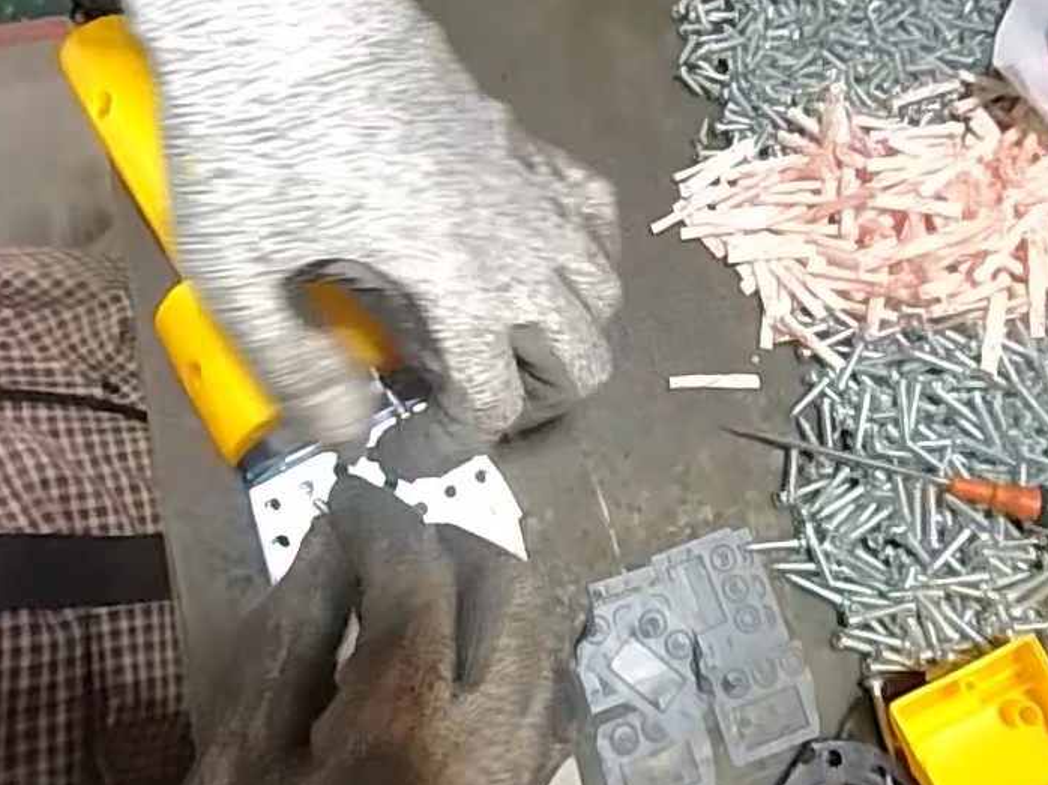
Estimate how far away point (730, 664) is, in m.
0.271
